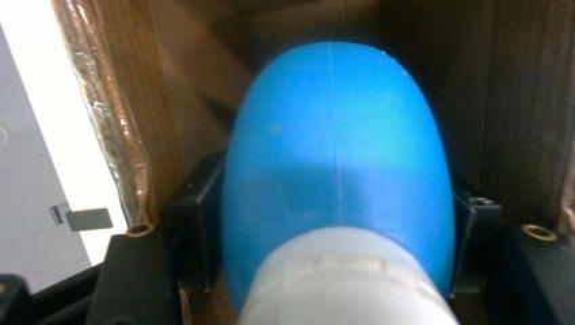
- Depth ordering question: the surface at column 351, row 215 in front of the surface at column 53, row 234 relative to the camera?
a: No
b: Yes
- b
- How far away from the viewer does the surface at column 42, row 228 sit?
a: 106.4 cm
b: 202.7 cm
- a
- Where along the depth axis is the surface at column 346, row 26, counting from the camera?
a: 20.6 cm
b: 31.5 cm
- a
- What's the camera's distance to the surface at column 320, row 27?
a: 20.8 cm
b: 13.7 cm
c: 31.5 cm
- a
